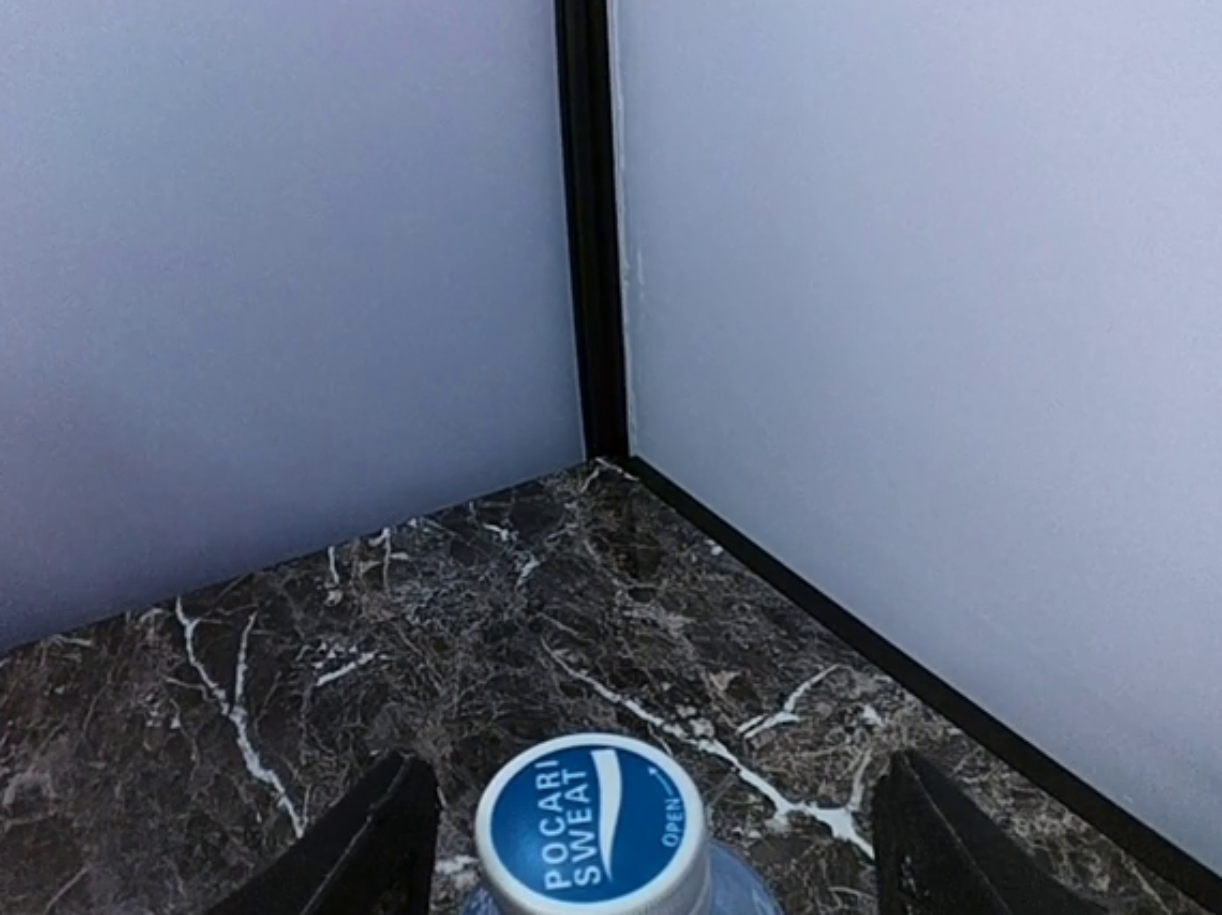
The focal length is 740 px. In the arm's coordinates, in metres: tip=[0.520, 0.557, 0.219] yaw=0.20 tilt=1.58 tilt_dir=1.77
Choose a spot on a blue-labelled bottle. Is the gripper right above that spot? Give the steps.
Blue-labelled bottle: at (592, 826)
Where the gripper would land: (657, 792)
Error right in the image ≈ -0.008 m
Error up in the image ≈ -0.011 m
Image right, in the arm's axes = (cos(yaw), sin(yaw)) = (cos(0.20), sin(0.20)) = (0.980, 0.199)
Image up, in the arm's axes = (-sin(yaw), cos(yaw)) = (-0.199, 0.980)
Move = error right · image right + error up · image up = -0.008 · (0.980, 0.199) + (-0.011) · (-0.199, 0.980) = (-0.006, -0.012) m
Target = tip + move = (0.520, 0.557) + (-0.006, -0.012) = (0.514, 0.545) m
Length of the move = √((-0.006)² + (-0.012)²) = 0.013 m
Lined up (within 0.02 m)? 0.013 < 0.02, so yes
